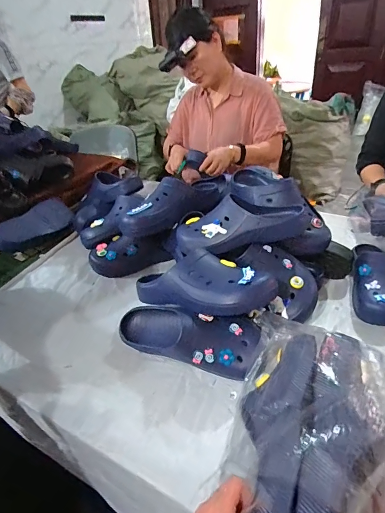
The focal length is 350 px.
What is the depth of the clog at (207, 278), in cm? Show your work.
Opposite edges: (142, 277), (270, 302)
Physical size ≈ 24.8 cm
Size in the image = sqrt((270 - 142)^2 + (302 - 277)^2) = 130 px
Distance = focal length * physical size / size in the image = 350 * 24.8 / 130 = 66.8 cm
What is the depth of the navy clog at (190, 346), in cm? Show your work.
Opposite edges: (122, 317), (255, 354)
Physical size ≈ 24.8 cm
Size in the image = sqrt((255 - 122)^2 + (354 - 317)^2) = 138 px
Distance = focal length * physical size / size in the image = 350 * 24.8 / 138 = 62.9 cm
